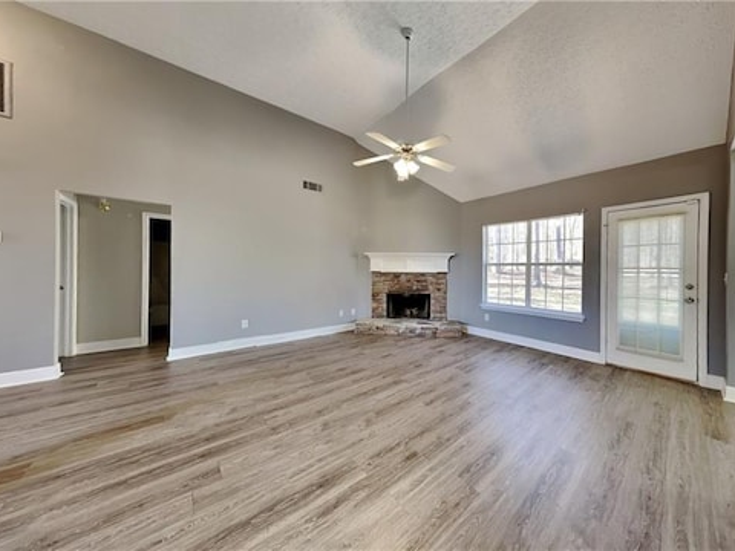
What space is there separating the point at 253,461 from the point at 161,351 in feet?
12.2

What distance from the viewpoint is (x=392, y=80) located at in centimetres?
402

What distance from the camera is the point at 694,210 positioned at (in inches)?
121

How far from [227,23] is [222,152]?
67.0 inches

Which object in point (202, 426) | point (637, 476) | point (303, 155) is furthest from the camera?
point (303, 155)

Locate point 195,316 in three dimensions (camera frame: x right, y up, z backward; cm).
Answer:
(-229, -56, -479)

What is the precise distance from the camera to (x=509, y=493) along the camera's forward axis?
5.55ft

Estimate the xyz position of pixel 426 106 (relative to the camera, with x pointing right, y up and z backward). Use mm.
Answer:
(854, 2302, -4307)

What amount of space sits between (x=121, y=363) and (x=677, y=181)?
23.2 feet

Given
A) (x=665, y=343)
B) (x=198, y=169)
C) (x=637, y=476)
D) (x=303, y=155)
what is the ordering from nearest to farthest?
(x=637, y=476)
(x=665, y=343)
(x=198, y=169)
(x=303, y=155)

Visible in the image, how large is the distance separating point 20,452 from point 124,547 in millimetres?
1476

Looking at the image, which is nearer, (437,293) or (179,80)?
(179,80)

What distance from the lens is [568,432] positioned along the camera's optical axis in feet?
7.40

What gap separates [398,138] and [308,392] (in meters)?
4.00

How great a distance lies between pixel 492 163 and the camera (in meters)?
4.66

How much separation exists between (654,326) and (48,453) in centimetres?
561

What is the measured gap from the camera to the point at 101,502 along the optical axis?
1.89 meters

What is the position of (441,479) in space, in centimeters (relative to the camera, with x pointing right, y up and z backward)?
(46, -121, -185)

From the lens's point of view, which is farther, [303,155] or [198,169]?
[303,155]

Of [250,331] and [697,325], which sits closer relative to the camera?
[697,325]

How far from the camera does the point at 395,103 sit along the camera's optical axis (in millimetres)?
4566

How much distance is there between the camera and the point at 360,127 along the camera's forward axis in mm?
5601

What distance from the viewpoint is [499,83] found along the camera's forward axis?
3.40m
